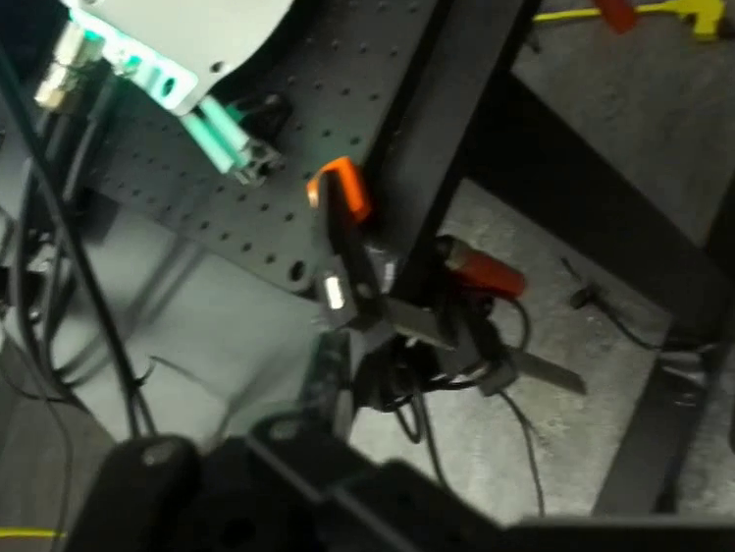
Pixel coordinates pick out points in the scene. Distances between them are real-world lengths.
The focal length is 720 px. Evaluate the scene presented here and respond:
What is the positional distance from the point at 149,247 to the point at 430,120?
23.8cm

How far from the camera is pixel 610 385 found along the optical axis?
1.007 meters

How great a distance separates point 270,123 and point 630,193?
35.2 centimetres

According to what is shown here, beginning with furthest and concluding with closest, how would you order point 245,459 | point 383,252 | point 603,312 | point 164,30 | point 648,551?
point 603,312 → point 164,30 → point 383,252 → point 245,459 → point 648,551

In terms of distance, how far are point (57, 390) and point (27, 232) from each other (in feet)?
0.385

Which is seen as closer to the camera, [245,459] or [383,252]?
[245,459]

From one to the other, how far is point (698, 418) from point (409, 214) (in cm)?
70.2

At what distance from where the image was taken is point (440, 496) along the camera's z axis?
0.093 m

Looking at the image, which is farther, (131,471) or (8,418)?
(8,418)

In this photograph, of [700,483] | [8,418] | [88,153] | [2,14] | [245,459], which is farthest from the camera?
[8,418]

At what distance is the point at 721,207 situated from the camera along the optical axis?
3.174 feet

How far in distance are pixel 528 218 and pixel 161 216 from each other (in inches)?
10.42

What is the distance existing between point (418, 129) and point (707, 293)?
0.592 metres

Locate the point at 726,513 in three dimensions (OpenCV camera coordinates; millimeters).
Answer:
(446, 295, 879)

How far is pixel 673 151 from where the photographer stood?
41.46 inches

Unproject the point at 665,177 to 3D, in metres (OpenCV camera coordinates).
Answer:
(0.444, -0.147, 1.051)

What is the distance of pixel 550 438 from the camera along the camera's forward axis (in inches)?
41.30

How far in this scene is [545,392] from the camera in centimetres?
107.5

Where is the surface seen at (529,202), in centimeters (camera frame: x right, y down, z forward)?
(12.0, -5.4, 52.6)

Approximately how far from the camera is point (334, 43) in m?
0.416

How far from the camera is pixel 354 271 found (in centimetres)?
31.5

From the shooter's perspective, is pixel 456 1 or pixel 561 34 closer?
pixel 456 1

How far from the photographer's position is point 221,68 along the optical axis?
0.432m
